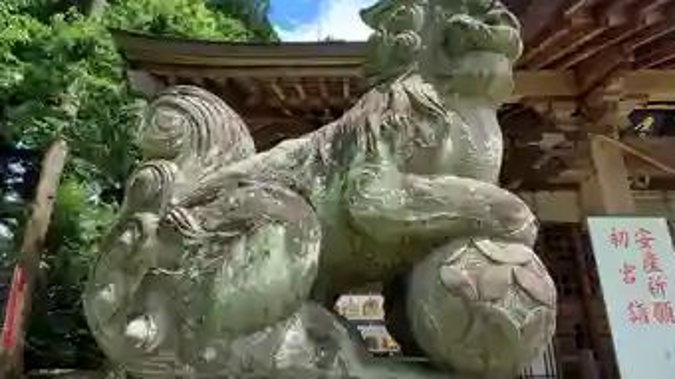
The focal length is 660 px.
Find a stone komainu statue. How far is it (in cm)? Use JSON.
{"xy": [336, 219], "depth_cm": 128.7}
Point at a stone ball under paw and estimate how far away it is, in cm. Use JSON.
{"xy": [481, 308], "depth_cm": 113.3}
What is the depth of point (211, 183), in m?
1.273
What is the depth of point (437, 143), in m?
1.297
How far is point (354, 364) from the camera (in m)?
1.217
